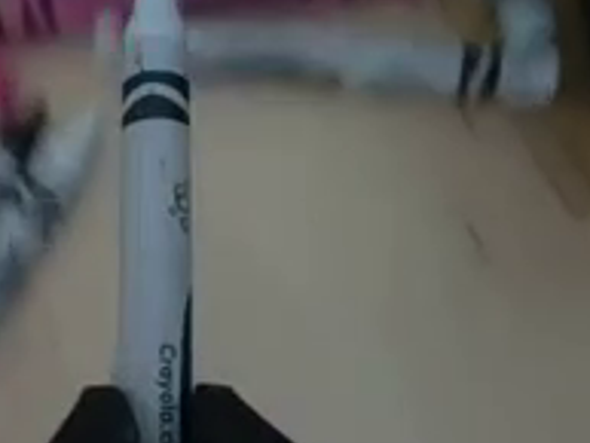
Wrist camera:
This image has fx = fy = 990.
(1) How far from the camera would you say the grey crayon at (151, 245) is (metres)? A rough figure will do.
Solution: 0.11 metres.
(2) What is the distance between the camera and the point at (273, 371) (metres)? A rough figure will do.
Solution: 0.17 metres.
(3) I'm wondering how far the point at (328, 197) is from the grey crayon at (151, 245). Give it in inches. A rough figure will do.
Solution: 3 inches.
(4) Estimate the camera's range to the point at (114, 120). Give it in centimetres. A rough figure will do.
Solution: 19 centimetres.
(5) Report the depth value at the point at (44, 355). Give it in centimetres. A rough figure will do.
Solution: 17 centimetres.
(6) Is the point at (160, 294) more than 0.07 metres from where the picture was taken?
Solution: Yep.
